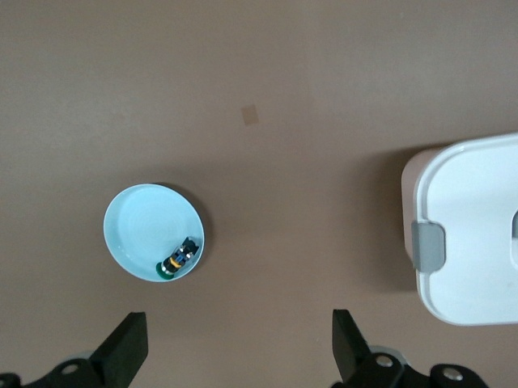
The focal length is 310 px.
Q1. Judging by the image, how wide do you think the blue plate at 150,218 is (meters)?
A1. Roughly 0.184 meters.

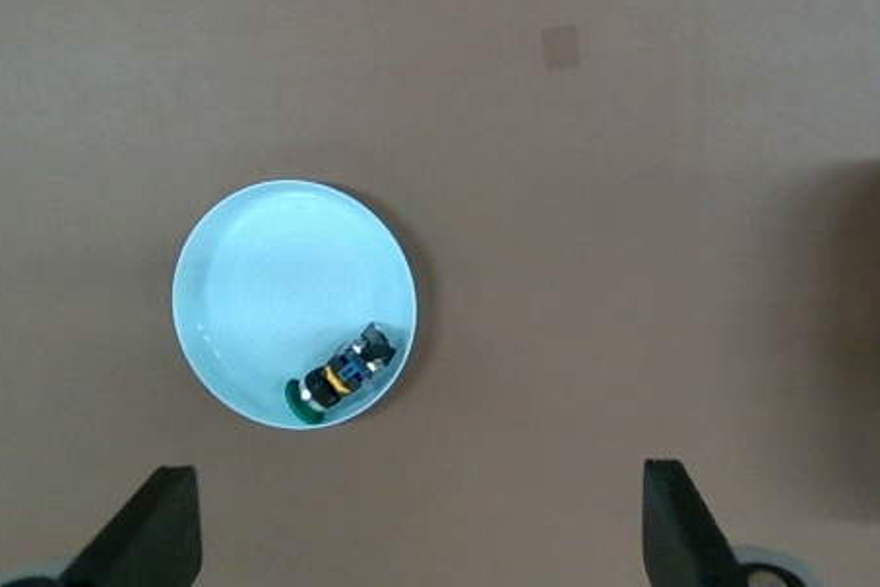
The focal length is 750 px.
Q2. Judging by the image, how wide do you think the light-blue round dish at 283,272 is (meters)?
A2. Roughly 0.184 meters.

